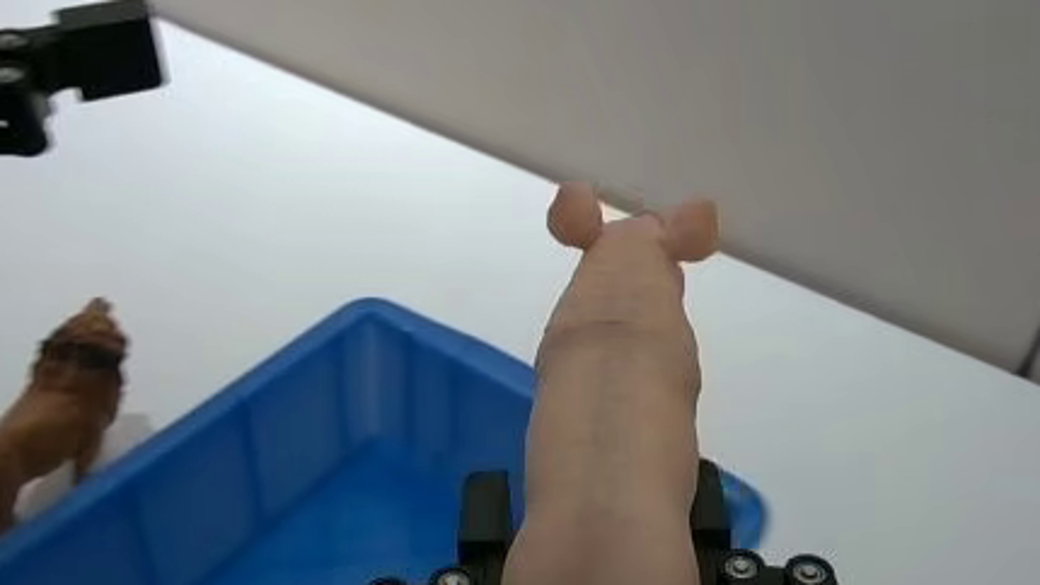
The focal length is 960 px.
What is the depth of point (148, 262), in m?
0.503
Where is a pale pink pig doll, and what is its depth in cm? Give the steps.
Position in the image: (615, 380)
Edges: (528, 435), (697, 445)
Size in the image = √((697 − 528)² + (445 − 435)²) = 169 px
Physical size ≈ 2.8 cm
Distance from the camera = focal length × physical size / size in the image = 960 × 2.8 / 169 = 15.9 cm
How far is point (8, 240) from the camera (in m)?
0.506
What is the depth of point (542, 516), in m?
0.146
